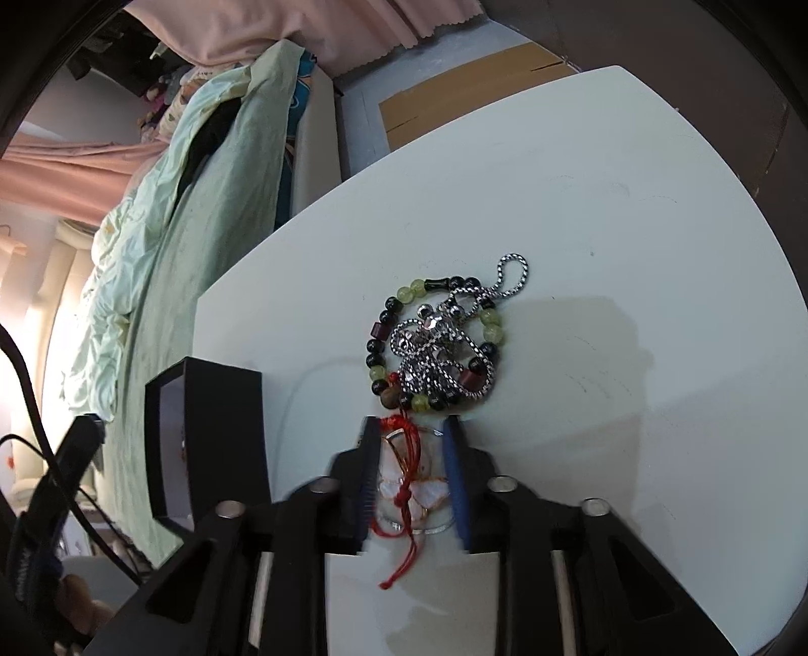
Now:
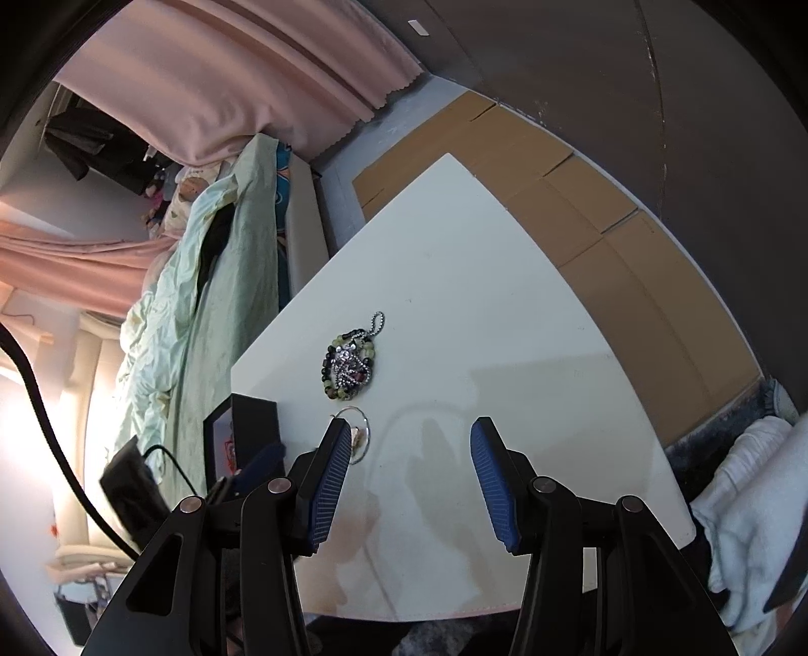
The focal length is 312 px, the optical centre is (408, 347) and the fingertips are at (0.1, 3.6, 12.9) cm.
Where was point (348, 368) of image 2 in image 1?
[440, 354]
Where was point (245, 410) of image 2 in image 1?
[205, 380]
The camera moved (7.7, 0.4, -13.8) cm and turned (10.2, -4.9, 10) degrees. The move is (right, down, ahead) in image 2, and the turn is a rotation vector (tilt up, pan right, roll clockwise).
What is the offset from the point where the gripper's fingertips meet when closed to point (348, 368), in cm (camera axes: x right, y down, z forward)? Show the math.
Same point in image 1: (440, 354)
Lens distortion: small
With the camera's turn undone = (440, 354) rotated by (-10.2, 4.9, -10) degrees = (474, 402)
Parallax in x = 474 − 348 = 126 px
Pixels from centre = 474 − 408 = 66 px
Depth = (focal length × move right − pixels from centre × move ahead) / parallax = (312 × 7.7 − 66 × (-13.8)) / 126 = (2402.4 − (-910.8)) / 126 = 3313.2 / 126 = 26.3 cm
Right of the camera = (x − centre x) × depth / focal length = (348 − 408) × 26.3 / 312 = -5.1 cm
Down from the camera = (y − centre y) × depth / focal length = (368 − 347) × 26.3 / 312 = 1.8 cm
From the fingertips = (right, down, depth) − fingertips = (-5.1, 1.8, 26.3) − (0.1, 3.6, 12.9) = (-5.2, -1.8, 13.4) cm
Is that point where the fingertips would close? no
